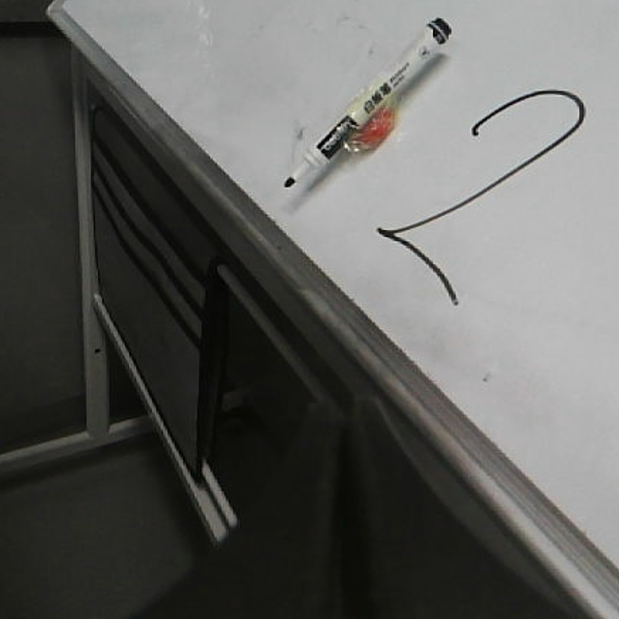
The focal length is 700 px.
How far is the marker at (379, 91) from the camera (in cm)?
42.2
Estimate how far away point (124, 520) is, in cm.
126.4
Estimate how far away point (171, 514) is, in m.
1.288
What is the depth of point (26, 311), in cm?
114.7
